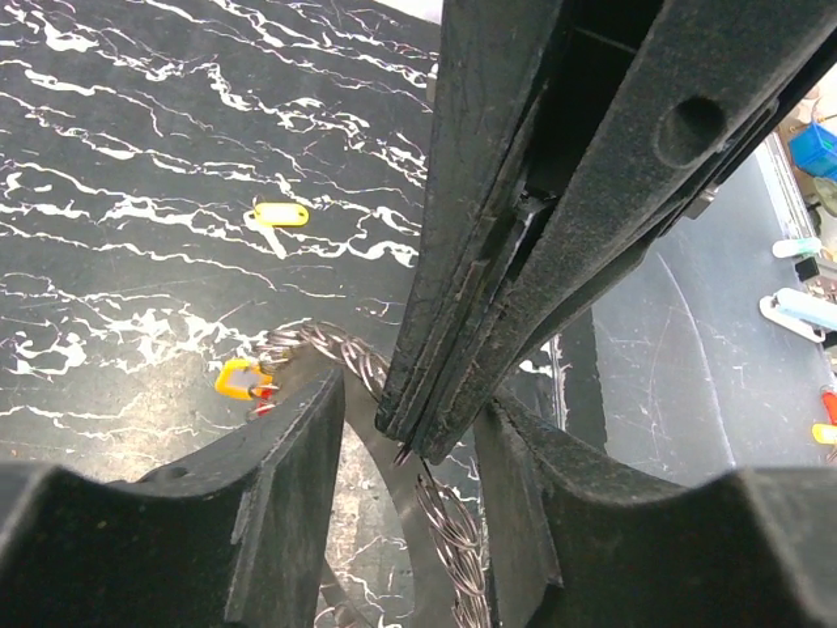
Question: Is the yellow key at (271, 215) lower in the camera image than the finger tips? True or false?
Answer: false

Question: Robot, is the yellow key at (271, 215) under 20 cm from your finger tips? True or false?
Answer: false

